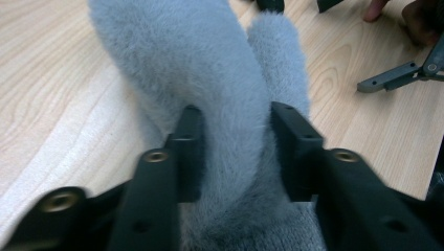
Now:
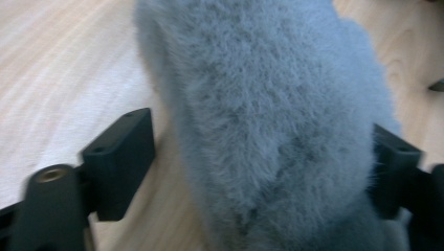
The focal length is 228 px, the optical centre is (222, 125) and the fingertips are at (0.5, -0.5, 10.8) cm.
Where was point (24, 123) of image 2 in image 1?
[47, 103]
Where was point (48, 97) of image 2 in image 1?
[63, 87]
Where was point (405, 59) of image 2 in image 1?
[340, 67]
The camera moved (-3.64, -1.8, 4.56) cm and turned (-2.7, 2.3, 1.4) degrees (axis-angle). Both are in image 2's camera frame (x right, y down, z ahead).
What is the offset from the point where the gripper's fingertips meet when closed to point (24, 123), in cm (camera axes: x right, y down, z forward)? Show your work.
Match in image 1: (47, 103)
Lens distortion: small
Corrected for the turn = (47, 103) rotated by (2.7, -2.3, -1.4) degrees = (30, 96)
Parallax in y = 96 - 123 = -27 px
Pixels from centre = 96 - 125 = -29 px
Depth = (focal length * move down - pixels from centre * move ahead) / parallax = (228 * (-1.8) - (-29) * 4.56) / (-27) = (-410.4 - (-132.24)) / (-27) = -278.16 / (-27) = 10.3 cm
Right of the camera = (x - centre x) * depth / focal length = (24 - 222) * 10.3 / 228 = -8.9 cm
Down from the camera = (y - centre y) * depth / focal length = (123 - 125) * 10.3 / 228 = -0.1 cm
Offset = (right, down, depth) - fingertips = (-8.9, -0.1, 10.3) - (0.5, -0.5, 10.8) = (-9.4, 0.4, -0.5) cm
Between the fingers? no
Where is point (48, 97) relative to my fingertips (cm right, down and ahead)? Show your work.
Match in image 1: (63, 87)
Lens distortion: small
Corrected for the turn = (63, 87) rotated by (2.7, -2.3, -1.4) degrees = (46, 79)
Parallax in y = 79 - 97 = -18 px
Pixels from centre = 79 - 125 = -46 px
Depth = (focal length * move down - pixels from centre * move ahead) / parallax = (228 * (-1.8) - (-46) * 4.56) / (-18) = (-410.4 - (-209.76)) / (-18) = -200.64 / (-18) = 11.1 cm
Right of the camera = (x - centre x) * depth / focal length = (48 - 222) * 11.1 / 228 = -8.5 cm
Down from the camera = (y - centre y) * depth / focal length = (97 - 125) * 11.1 / 228 = -1.4 cm
Offset = (right, down, depth) - fingertips = (-8.5, -1.4, 11.1) - (0.5, -0.5, 10.8) = (-9.0, -0.9, 0.3) cm
Between the fingers? no
